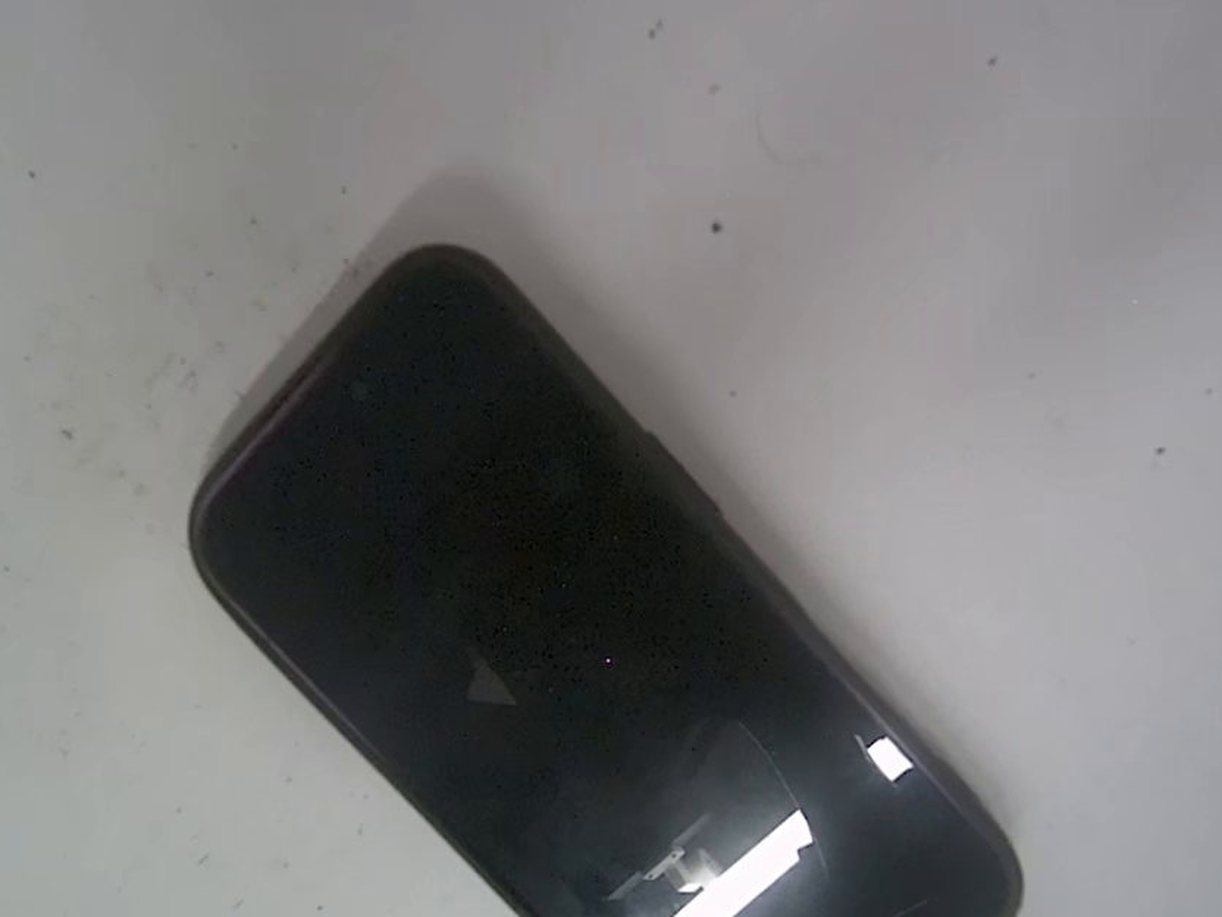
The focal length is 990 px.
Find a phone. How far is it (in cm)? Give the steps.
Location: (457, 542)
Edges: (441, 833), (747, 551)
Span in the image = sqrt((747 - 441)^2 + (833 - 551)^2) = 416 px
Actual span: about 7.3 cm
Distance = focal length * actual span / span in the image = 990 * 7.3 / 416 = 17.4 cm
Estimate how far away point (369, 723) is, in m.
0.179
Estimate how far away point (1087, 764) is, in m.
0.176
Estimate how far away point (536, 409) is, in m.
0.165
